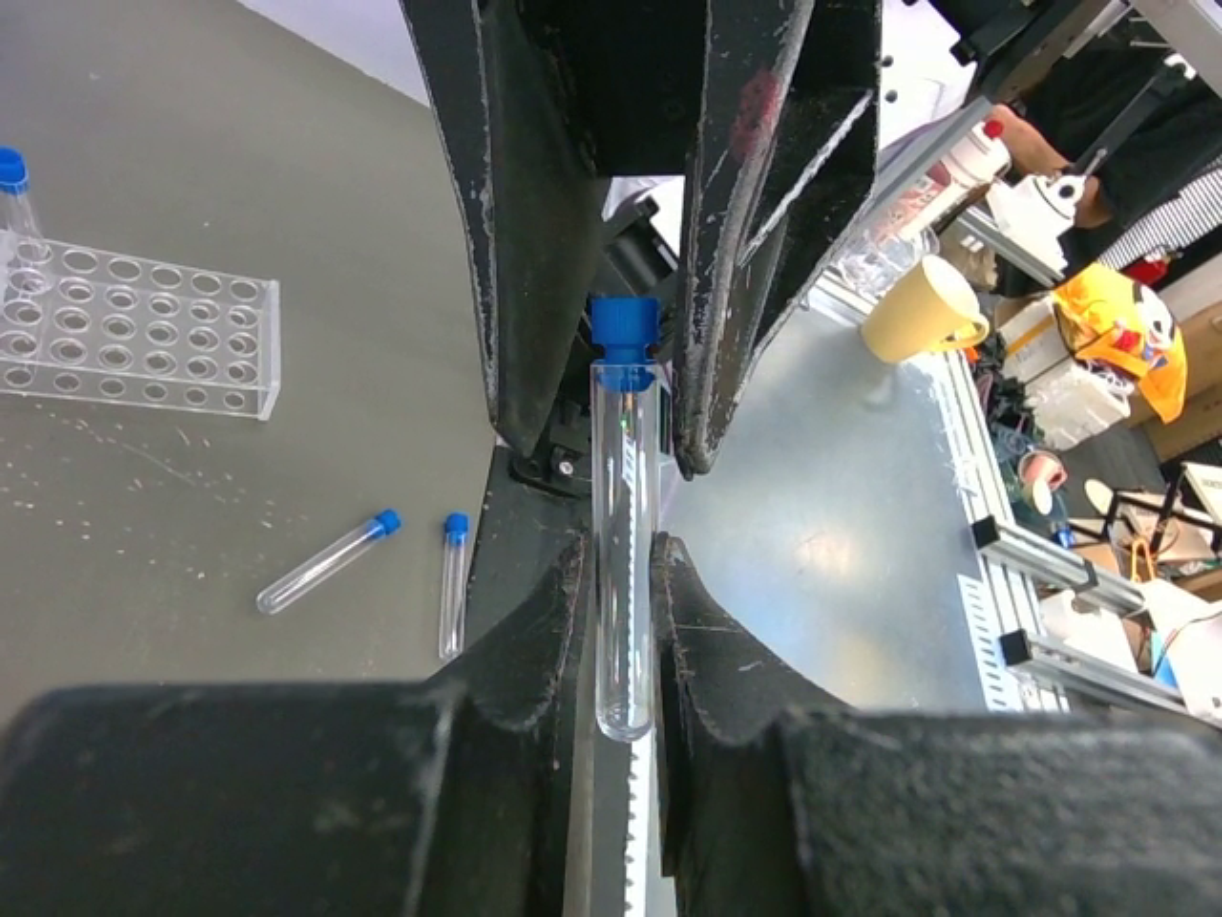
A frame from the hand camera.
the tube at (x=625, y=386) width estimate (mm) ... 12
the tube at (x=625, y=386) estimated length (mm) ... 86
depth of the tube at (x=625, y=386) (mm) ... 136
